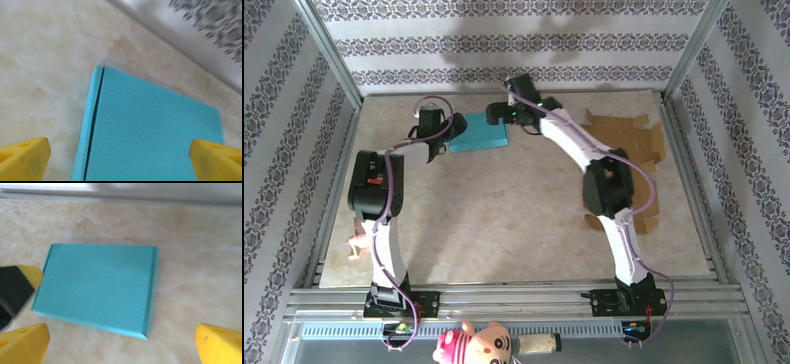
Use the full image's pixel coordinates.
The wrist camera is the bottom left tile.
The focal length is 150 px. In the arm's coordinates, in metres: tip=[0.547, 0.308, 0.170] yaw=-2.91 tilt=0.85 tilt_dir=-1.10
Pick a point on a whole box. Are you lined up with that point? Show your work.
Whole box: at (98, 288)
Going straight down, the gripper lands at: (143, 331)
Offset right in the image ≈ -0.066 m
Offset up in the image ≈ 0.063 m
Image right, in the arm's axes = (cos(yaw), sin(yaw)) = (cos(-2.91), sin(-2.91)) = (-0.973, -0.230)
Image up, in the arm's axes = (-sin(yaw), cos(yaw)) = (0.230, -0.973)
Move = offset right × image right + offset up × image up = -0.066 × (-0.973, -0.230) + 0.063 × (0.230, -0.973) = (0.079, -0.046) m
New position = tip + move = (0.547, 0.308) + (0.079, -0.046) = (0.626, 0.262) m
Distance to move = √(0.079² + (-0.046)²) = 0.091 m
Lined up (within 0.02 m)? 0.091 ≥ 0.02, so no
